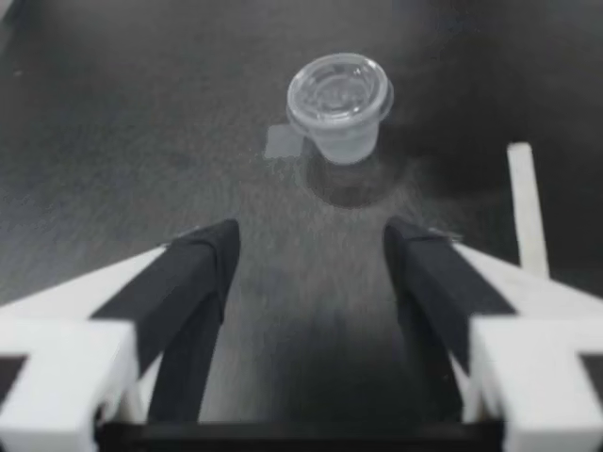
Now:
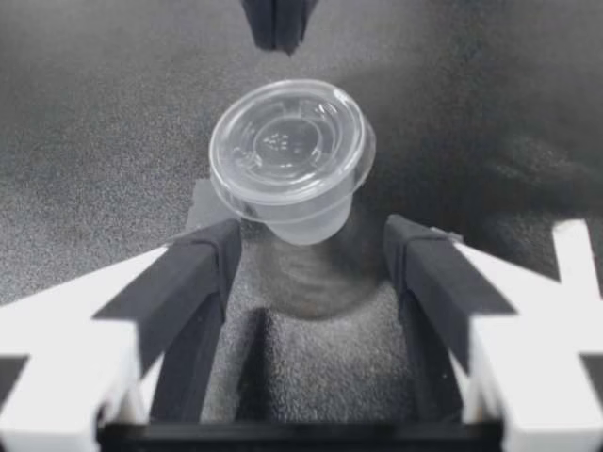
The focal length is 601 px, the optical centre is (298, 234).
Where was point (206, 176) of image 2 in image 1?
[278, 123]
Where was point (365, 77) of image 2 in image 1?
[387, 55]
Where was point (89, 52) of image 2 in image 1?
[181, 42]
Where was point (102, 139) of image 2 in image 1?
[199, 101]
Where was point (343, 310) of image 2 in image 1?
[377, 201]
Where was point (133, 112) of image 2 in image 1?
[220, 83]
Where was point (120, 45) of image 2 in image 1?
[204, 36]
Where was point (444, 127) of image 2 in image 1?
[443, 87]
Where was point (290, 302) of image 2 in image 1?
[341, 198]
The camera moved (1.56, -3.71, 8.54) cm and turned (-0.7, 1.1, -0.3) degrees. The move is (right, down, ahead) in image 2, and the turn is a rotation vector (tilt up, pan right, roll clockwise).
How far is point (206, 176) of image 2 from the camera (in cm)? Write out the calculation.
Same point in image 1: (278, 123)
Lens distortion: small
Without the rotation = (278, 123) rotated by (0.7, -1.1, 0.3) degrees = (267, 115)
Disparity in x = 267 - 206 = 61 px
Pixels from centre = 267 - 298 = -31 px
Depth = (focal length * move right - pixels from centre * move ahead) / disparity = (601 * 1.56 - (-31) * 8.54) / 61 = (937.56 - (-264.74)) / 61 = 1202.3 / 61 = 19.7 cm
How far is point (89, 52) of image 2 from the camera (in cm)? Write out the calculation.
Same point in image 1: (181, 42)
Lens distortion: small
Without the rotation = (181, 42) rotated by (0.7, -1.1, 0.3) degrees = (170, 32)
Disparity in x = 170 - 89 = 81 px
Pixels from centre = 170 - 298 = -128 px
Depth = (focal length * move right - pixels from centre * move ahead) / disparity = (601 * 1.56 - (-128) * 8.54) / 81 = (937.56 - (-1093.12)) / 81 = 2030.68 / 81 = 25.1 cm
